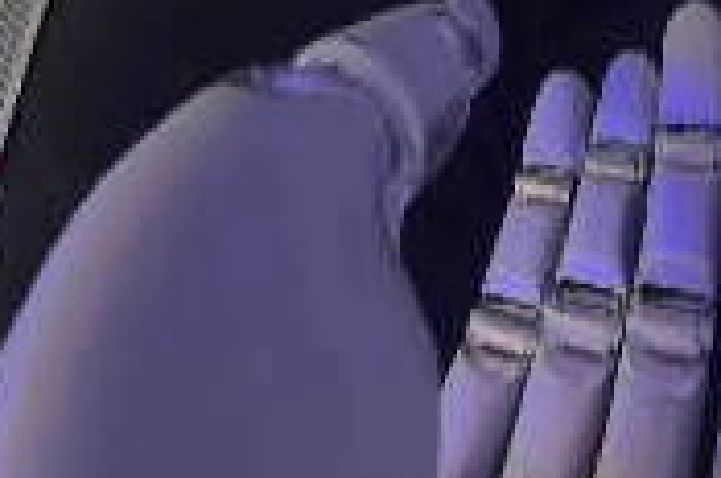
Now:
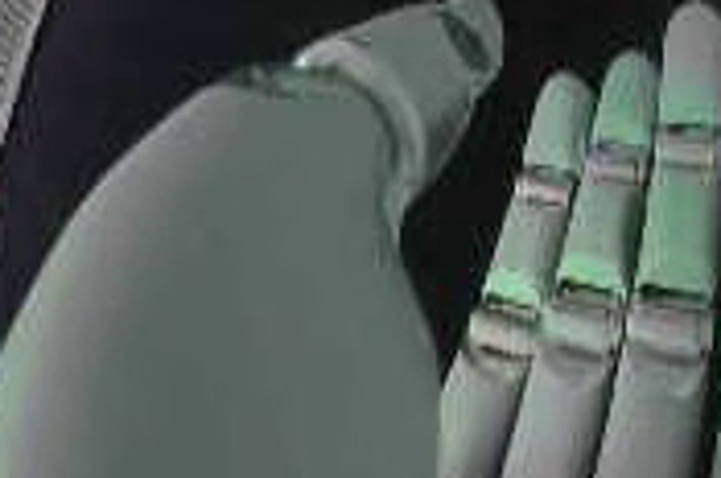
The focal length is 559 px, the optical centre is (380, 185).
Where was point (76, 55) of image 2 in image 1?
[80, 37]
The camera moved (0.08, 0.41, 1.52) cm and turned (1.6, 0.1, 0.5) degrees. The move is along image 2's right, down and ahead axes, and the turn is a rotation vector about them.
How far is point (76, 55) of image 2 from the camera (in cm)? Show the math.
In image 1: (80, 37)
Lens distortion: too large to triangulate
Depth: about 114.0 cm
